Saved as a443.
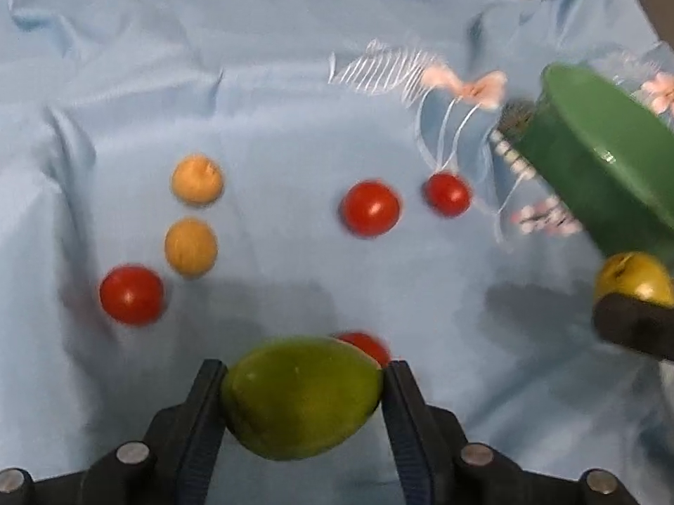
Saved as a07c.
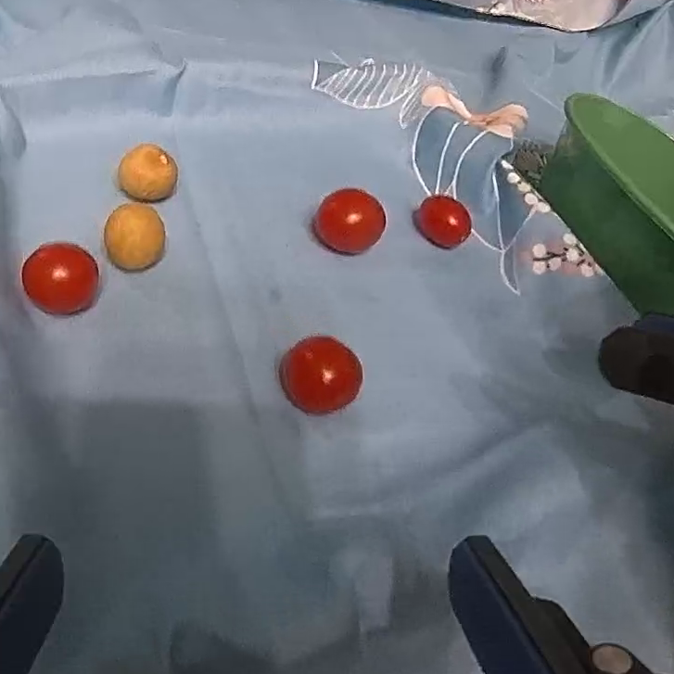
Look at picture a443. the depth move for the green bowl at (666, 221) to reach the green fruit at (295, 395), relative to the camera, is closer
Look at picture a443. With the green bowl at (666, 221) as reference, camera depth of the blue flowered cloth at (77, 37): farther.
